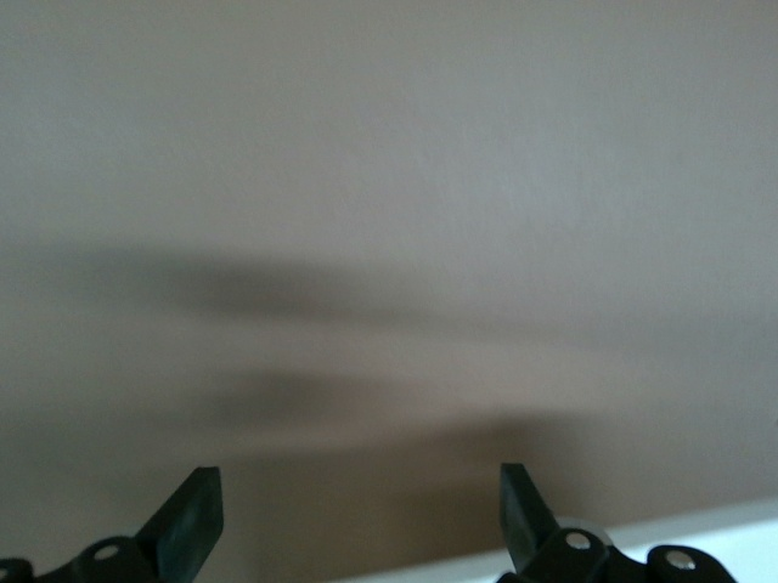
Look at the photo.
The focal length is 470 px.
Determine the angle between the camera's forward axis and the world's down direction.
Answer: 8°
